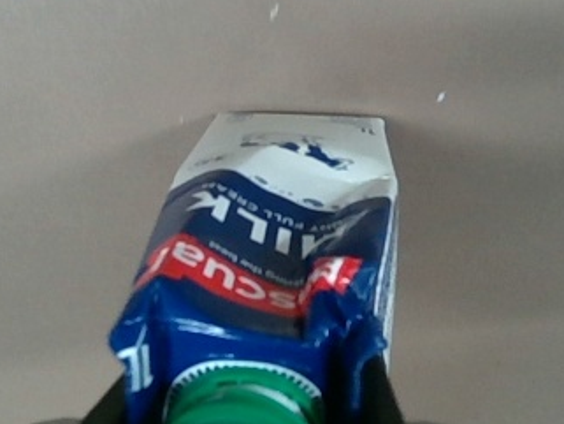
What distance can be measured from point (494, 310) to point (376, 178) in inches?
5.79

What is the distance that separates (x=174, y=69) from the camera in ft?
1.002

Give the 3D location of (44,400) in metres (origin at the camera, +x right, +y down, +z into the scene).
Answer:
(-0.124, 0.098, 0.366)

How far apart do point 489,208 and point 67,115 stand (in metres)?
0.202

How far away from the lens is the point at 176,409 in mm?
134

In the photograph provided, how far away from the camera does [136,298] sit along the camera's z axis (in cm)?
13.9

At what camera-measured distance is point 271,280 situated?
0.153m

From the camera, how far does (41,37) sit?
303 mm

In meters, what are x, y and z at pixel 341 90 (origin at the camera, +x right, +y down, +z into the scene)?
(0.027, -0.055, 0.306)

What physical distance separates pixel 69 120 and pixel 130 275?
0.081m

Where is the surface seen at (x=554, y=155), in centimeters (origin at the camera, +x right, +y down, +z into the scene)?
(12.7, -2.6, 31.2)

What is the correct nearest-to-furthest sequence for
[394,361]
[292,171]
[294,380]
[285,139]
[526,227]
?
[294,380] → [292,171] → [285,139] → [526,227] → [394,361]

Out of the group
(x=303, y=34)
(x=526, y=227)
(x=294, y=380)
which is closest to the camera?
(x=294, y=380)

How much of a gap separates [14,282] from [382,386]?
0.253 metres

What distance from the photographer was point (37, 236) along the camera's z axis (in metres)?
0.335

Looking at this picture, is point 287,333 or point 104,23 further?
point 104,23

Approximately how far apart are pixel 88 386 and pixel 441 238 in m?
0.196

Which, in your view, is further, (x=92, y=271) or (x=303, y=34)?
(x=92, y=271)

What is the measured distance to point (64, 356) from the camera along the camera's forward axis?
1.172 ft

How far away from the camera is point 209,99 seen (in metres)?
0.309

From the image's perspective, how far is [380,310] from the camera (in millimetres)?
163

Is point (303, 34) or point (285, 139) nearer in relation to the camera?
point (285, 139)
